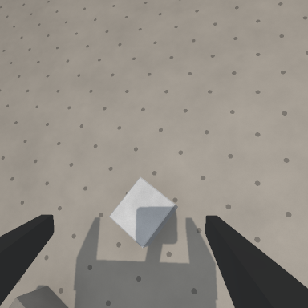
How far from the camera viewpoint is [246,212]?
24.2 cm

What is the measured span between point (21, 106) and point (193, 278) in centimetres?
36.4

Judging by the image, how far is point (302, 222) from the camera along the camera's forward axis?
0.750 feet

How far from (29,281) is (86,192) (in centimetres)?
12.4

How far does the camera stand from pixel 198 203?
0.837 feet

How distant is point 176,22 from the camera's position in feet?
1.158

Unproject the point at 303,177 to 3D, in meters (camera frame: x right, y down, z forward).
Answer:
(0.165, 0.025, 0.242)

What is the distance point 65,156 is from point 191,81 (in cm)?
21.1

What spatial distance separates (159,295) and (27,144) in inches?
11.03

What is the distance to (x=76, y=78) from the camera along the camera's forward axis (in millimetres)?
357

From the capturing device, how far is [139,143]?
29.5 centimetres

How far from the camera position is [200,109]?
29.4 centimetres

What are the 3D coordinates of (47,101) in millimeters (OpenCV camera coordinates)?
(-176, -86, 353)

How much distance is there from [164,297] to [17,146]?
29.7 cm

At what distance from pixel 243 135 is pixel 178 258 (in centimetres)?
16.5

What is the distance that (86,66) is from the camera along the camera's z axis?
0.361 m

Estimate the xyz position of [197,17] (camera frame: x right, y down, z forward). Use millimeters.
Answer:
(70, -219, 347)

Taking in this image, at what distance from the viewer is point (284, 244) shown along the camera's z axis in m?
0.225
